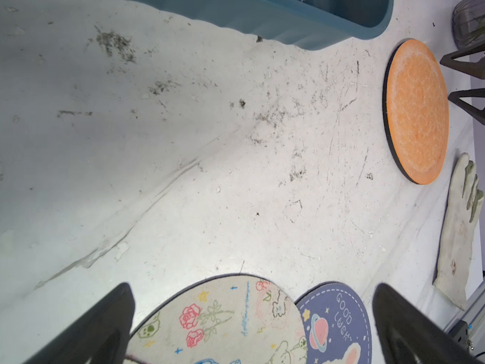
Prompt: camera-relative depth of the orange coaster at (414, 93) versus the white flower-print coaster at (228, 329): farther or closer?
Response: farther

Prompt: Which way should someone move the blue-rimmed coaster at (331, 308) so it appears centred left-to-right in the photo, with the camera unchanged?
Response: left

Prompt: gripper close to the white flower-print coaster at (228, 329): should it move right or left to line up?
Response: left

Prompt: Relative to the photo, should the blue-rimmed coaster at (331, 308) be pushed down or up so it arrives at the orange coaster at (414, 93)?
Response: up

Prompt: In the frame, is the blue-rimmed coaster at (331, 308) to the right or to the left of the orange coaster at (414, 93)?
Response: left

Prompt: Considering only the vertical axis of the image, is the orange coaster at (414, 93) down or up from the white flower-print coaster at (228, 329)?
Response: up

